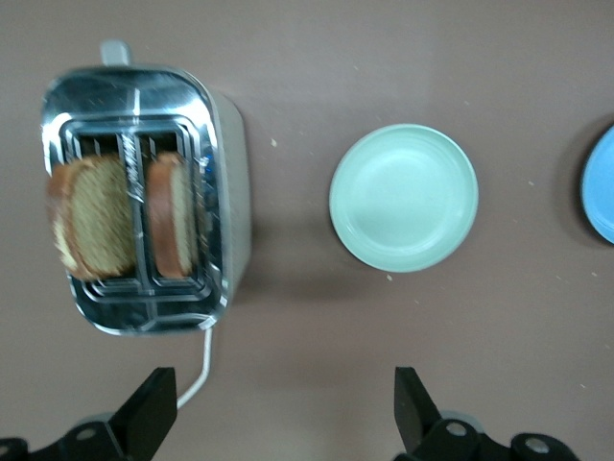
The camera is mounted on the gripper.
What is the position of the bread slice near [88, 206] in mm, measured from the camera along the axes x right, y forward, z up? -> (-184, 306, 24)
